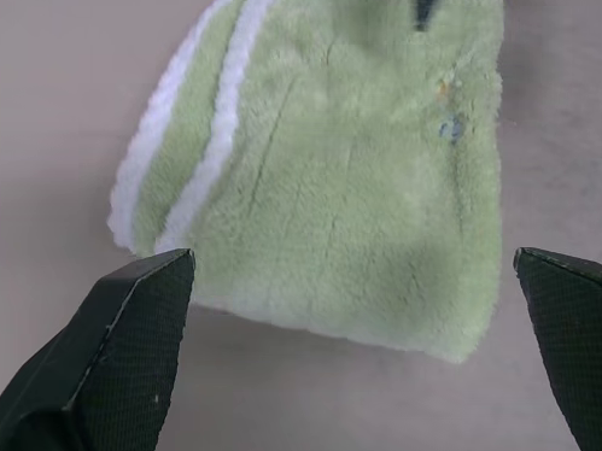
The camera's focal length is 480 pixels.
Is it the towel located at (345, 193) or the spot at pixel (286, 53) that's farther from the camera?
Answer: The spot at pixel (286, 53)
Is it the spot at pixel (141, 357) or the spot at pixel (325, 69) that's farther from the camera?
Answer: The spot at pixel (325, 69)
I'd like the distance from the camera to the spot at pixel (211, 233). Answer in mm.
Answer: About 152 mm
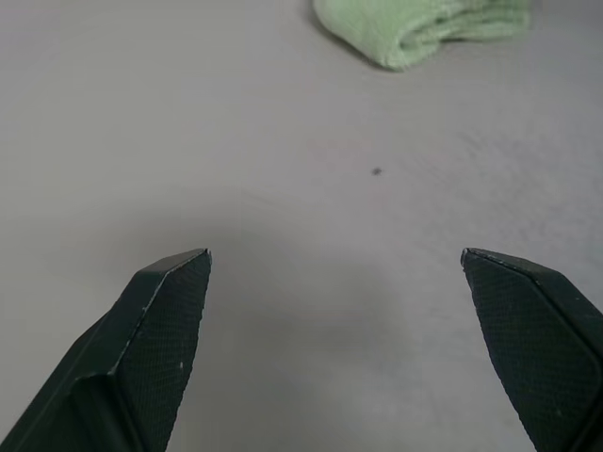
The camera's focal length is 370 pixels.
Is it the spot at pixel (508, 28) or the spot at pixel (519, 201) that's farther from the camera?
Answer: The spot at pixel (508, 28)
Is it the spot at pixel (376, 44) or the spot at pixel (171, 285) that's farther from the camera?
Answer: The spot at pixel (376, 44)
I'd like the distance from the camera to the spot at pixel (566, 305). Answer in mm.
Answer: About 67 mm
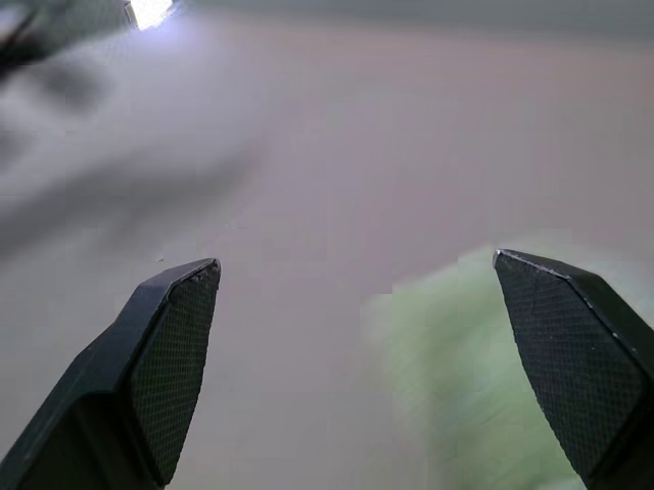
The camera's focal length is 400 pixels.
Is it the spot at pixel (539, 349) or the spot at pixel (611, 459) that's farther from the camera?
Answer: The spot at pixel (539, 349)
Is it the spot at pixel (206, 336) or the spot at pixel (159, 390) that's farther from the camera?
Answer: The spot at pixel (206, 336)
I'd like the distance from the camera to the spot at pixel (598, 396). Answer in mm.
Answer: About 65 mm
